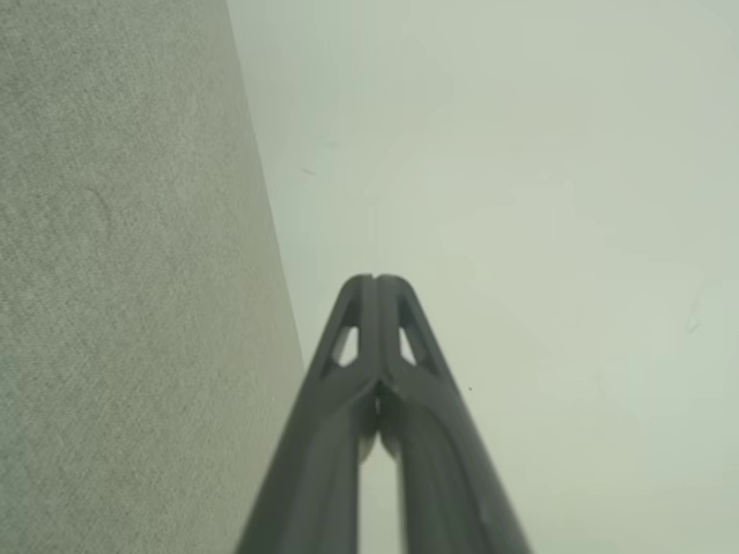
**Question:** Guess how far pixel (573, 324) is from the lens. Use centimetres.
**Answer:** 75.9 centimetres

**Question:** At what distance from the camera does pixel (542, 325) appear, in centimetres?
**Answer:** 76.3 centimetres

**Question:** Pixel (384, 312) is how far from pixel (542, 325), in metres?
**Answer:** 0.712 metres

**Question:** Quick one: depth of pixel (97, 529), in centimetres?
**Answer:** 21.4 centimetres

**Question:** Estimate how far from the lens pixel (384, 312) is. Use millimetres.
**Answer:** 91 millimetres

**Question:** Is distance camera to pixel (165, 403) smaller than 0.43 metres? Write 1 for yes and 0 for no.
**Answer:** 1

